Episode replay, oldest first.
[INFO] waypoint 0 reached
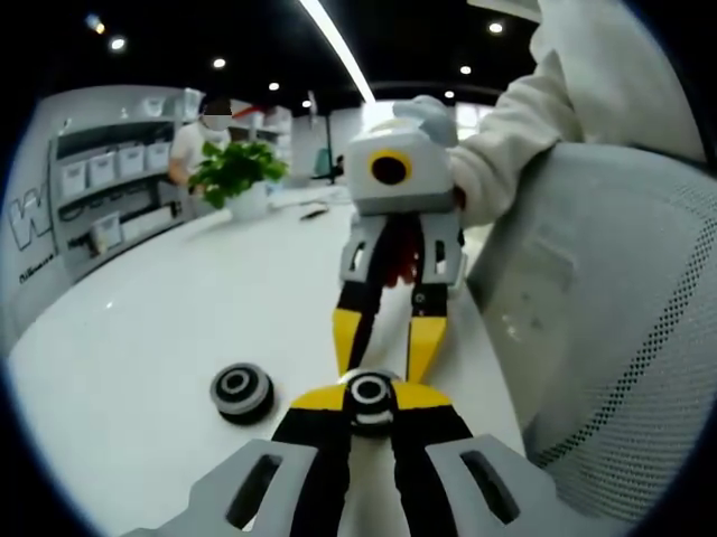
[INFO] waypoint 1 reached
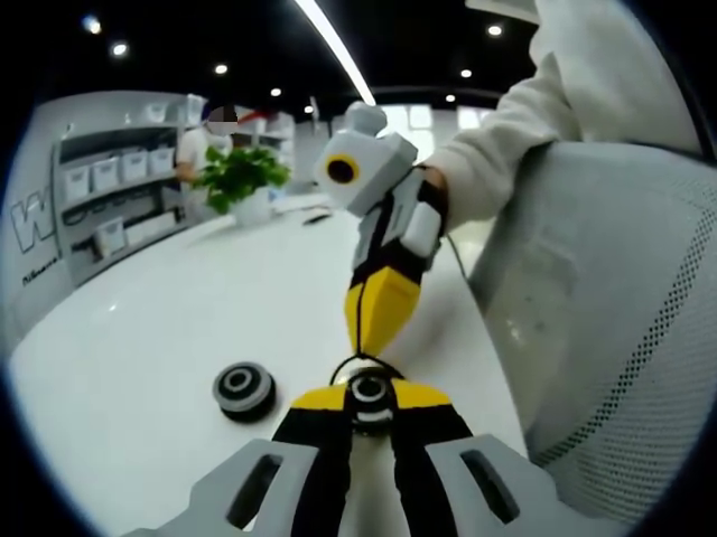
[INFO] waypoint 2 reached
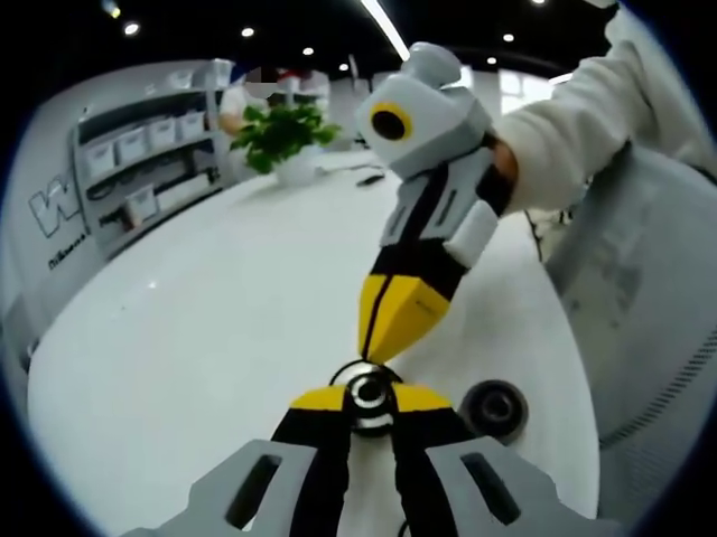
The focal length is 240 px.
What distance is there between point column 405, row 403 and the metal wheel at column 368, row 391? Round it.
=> About 4 cm
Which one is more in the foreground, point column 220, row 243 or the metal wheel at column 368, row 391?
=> The metal wheel at column 368, row 391
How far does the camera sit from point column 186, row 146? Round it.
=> About 165 cm
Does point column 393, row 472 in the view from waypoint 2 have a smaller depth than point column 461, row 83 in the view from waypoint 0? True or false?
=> True
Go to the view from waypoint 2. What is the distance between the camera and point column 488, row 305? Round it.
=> About 19 cm
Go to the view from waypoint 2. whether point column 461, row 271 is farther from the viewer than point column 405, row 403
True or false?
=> True
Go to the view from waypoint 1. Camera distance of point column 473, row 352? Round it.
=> About 17 cm
